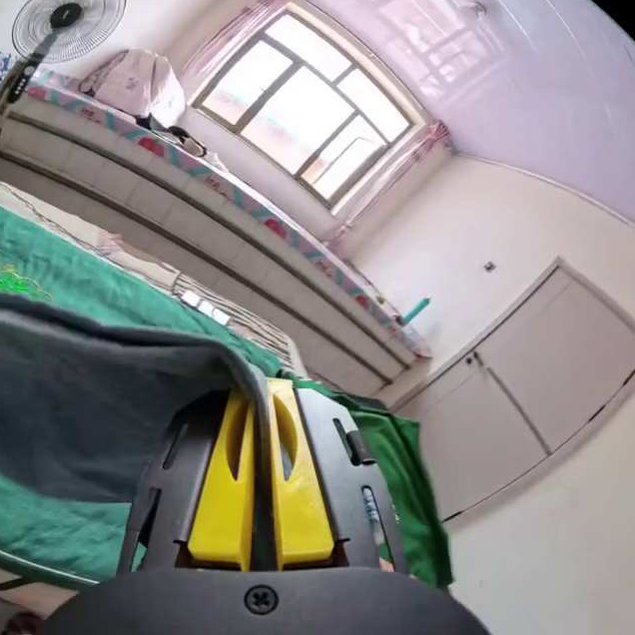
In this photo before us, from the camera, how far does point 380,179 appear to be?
3.918 m

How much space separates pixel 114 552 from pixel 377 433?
1.823ft

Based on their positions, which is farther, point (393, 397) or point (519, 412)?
point (393, 397)

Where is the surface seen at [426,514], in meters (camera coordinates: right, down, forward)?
(0.254, 0.397, 0.480)

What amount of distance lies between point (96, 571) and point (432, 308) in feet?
10.579

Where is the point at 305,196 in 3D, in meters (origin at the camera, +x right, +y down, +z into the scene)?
(-0.128, -1.677, 3.793)

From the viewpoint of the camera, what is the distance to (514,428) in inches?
71.84

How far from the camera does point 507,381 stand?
2055 mm

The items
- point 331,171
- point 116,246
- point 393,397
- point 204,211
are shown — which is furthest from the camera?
point 331,171

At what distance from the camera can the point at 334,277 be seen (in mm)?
2082

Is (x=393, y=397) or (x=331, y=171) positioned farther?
(x=331, y=171)

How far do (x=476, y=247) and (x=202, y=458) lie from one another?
348.1 cm

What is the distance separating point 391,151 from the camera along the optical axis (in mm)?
3871

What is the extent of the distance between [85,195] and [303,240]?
1404mm

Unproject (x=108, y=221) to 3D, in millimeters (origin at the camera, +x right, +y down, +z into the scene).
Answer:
(-1224, -670, 1398)

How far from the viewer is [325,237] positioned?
4051mm

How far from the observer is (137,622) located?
2.2 cm

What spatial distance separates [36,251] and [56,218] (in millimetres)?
315

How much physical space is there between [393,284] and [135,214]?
289.8cm

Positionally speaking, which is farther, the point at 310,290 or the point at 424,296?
the point at 424,296

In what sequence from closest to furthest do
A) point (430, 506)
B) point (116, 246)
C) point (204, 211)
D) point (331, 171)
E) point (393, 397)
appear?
1. point (430, 506)
2. point (116, 246)
3. point (204, 211)
4. point (393, 397)
5. point (331, 171)

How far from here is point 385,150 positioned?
3.940 metres

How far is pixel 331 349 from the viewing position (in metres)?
2.416
